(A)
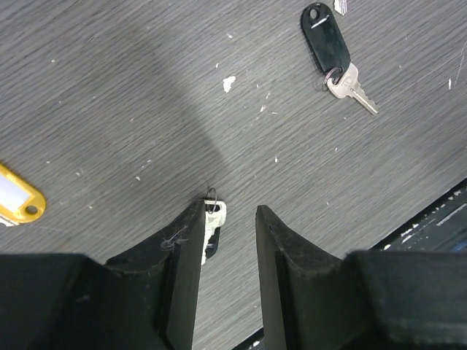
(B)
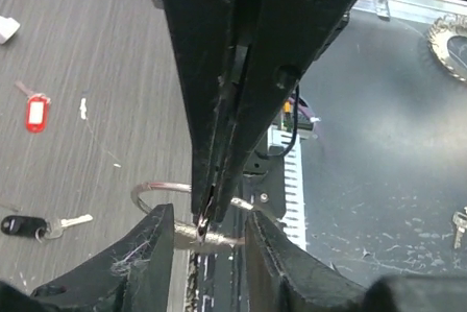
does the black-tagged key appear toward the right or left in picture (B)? left
